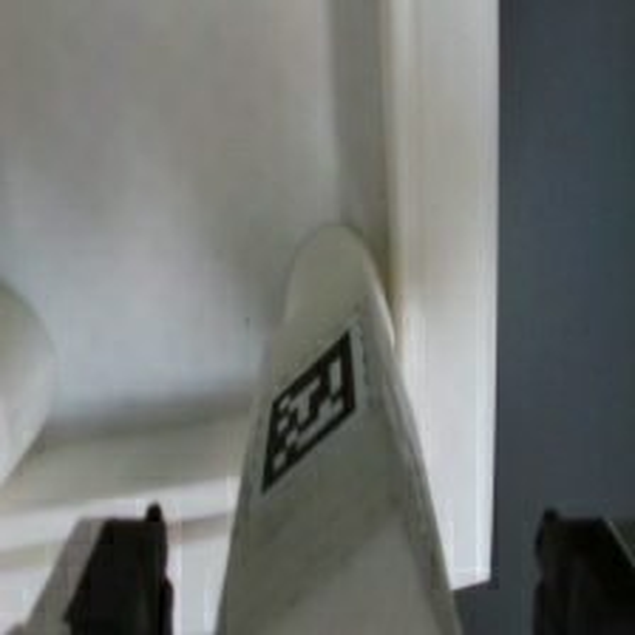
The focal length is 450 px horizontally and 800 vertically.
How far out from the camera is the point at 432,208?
12.2 cm

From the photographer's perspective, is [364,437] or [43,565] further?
[43,565]

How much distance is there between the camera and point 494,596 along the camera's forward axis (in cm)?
17.9

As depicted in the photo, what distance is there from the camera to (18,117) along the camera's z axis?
0.463 ft

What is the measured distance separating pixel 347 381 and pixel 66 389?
118 mm

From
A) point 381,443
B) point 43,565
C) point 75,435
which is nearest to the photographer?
point 381,443

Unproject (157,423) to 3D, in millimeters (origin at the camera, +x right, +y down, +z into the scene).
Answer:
(-59, 22, 160)

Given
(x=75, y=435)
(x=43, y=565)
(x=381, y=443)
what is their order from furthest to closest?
1. (x=75, y=435)
2. (x=43, y=565)
3. (x=381, y=443)

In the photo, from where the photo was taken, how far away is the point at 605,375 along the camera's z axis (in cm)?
16.3

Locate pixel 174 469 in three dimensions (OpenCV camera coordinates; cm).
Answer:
(-4.8, 2.9, 14.6)

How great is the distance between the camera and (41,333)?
15.2 centimetres

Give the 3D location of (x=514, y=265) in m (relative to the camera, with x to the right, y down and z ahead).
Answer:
(0.066, -0.009, 0.155)

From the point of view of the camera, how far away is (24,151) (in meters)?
0.143

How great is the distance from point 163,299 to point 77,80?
46mm

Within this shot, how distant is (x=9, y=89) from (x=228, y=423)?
0.091 metres

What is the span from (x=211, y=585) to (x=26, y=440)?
0.066m

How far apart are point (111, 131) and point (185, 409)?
0.057 metres

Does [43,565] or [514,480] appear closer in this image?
[43,565]

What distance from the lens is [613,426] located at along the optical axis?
0.166 metres

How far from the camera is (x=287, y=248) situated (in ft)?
0.494

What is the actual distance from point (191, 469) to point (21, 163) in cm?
7.7

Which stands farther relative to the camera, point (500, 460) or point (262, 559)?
point (500, 460)

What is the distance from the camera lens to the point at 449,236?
0.123 m
